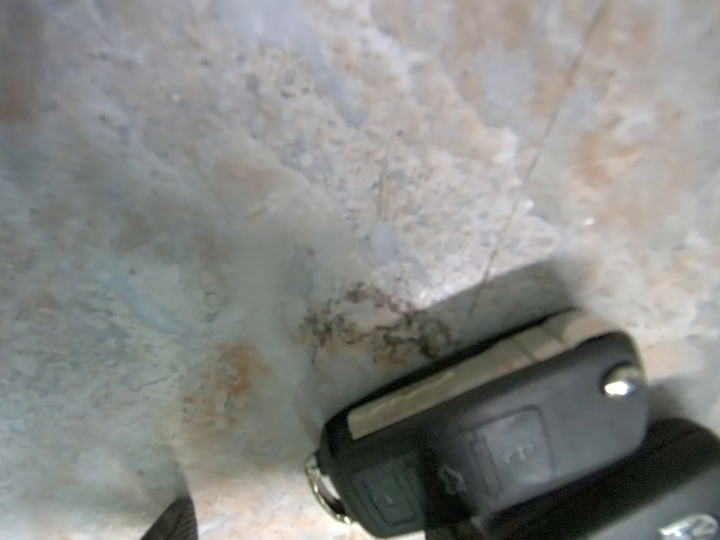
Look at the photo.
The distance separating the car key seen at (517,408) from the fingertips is 6cm.
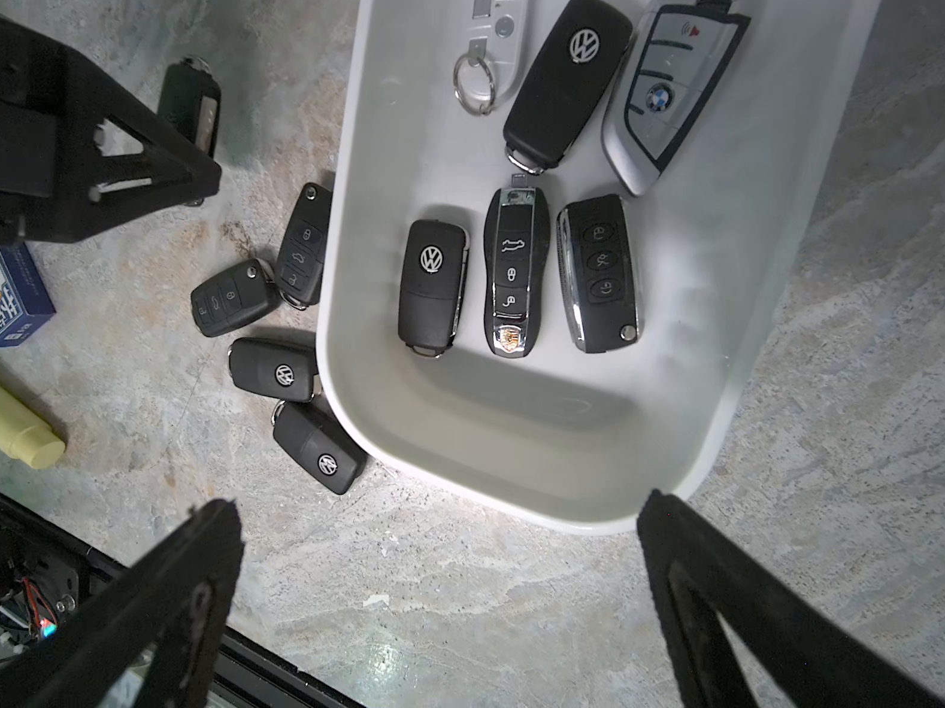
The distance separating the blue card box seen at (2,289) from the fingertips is 41cm.
